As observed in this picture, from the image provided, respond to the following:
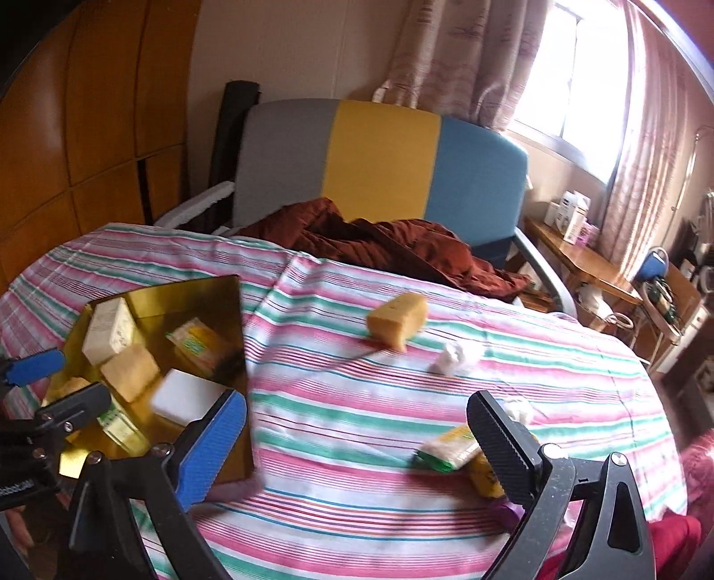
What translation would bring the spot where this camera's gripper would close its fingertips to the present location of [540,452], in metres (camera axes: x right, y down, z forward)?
(0.057, 0.008, -0.066)

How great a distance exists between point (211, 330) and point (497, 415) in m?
0.322

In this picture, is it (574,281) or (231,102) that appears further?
(231,102)

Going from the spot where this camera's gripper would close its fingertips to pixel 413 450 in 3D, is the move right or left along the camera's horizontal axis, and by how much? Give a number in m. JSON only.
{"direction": "right", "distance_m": 0.058}

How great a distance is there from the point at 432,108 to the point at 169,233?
3.397ft

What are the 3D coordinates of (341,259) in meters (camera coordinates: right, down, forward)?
(-0.031, -0.111, 0.569)

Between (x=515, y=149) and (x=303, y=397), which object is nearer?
(x=303, y=397)

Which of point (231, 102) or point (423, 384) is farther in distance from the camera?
point (231, 102)

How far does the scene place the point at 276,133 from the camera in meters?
0.839

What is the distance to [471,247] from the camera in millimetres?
933

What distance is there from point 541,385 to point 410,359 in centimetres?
21.8

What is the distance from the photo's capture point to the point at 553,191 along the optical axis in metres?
1.007

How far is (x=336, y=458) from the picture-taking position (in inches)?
9.19

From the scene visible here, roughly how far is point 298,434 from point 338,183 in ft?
2.841

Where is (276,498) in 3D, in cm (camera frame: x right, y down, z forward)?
(-6.9, 16.0, 19.0)

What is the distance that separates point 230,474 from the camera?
0.201 meters

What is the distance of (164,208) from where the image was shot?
105.0 centimetres

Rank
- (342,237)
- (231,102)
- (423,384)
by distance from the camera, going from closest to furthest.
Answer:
(423,384)
(342,237)
(231,102)

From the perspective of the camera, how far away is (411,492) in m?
0.214

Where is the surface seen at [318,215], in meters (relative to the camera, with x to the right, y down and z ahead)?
(-0.090, -0.233, 0.626)

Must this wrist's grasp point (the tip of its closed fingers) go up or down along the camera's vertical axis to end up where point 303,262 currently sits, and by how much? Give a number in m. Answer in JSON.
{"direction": "up", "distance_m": 0.129}

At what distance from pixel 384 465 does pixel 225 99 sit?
1.365 metres

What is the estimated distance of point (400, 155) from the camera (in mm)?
825

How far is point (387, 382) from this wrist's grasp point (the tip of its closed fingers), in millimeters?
196

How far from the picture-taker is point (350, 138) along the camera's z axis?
0.821 m

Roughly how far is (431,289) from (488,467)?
33.6 centimetres

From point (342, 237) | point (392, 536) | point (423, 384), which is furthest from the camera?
point (342, 237)
